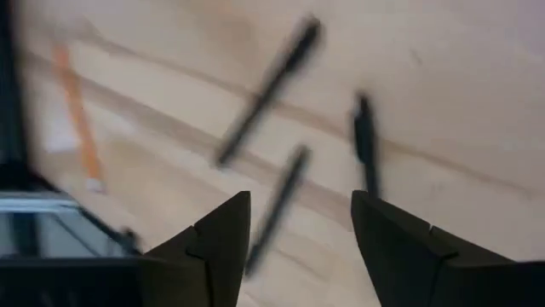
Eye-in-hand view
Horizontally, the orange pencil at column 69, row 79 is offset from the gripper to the left.
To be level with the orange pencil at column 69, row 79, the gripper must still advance 23.6 centimeters.
